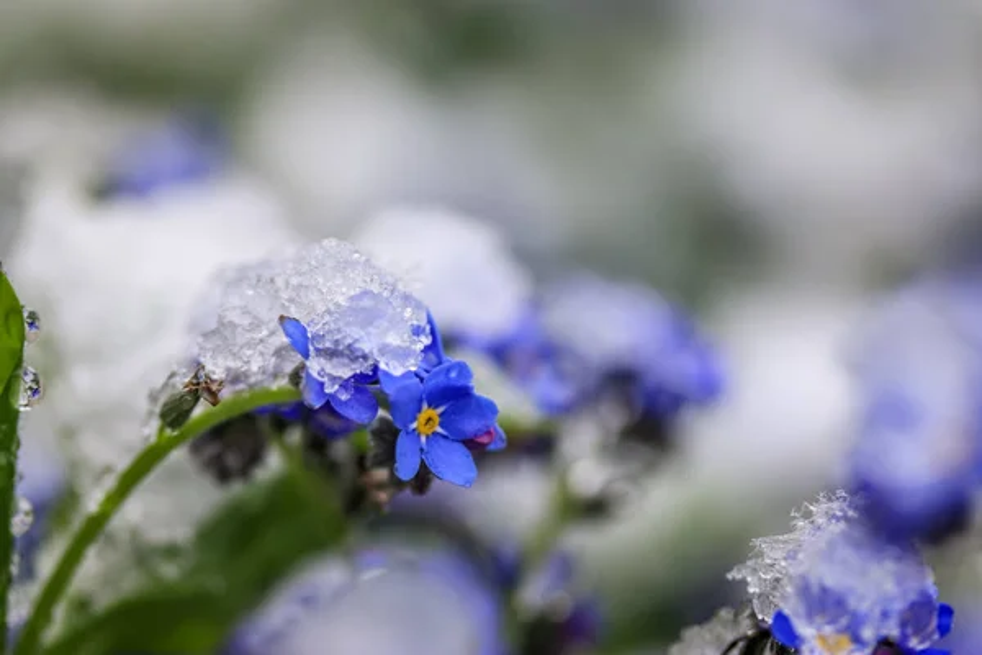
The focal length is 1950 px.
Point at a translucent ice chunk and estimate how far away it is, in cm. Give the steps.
Location: (323, 307)
Edges: (198, 325), (424, 310)
Span in the image = sqrt((424 - 198)**2 + (325 - 310)**2) = 226 px
Real span ~ 1.4 cm
Depth = focal length * real span / span in the image = 1950 * 1.4 / 226 = 12.1 cm
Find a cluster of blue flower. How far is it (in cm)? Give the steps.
Location: (413, 408)
Edges: (280, 325), (503, 447)
Span in the image = sqrt((503 - 280)**2 + (447 - 325)**2) = 254 px
Real span ~ 1.6 cm
Depth = focal length * real span / span in the image = 1950 * 1.6 / 254 = 12.3 cm
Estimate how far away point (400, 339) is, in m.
0.119
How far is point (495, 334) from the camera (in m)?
0.154
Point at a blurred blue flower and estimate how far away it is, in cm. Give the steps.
Location: (632, 344)
Edges: (544, 295), (719, 393)
Span in the image = sqrt((719 - 544)**2 + (393 - 295)**2) = 201 px
Real span ~ 1.9 cm
Depth = focal length * real span / span in the image = 1950 * 1.9 / 201 = 18.4 cm
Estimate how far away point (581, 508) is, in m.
0.172
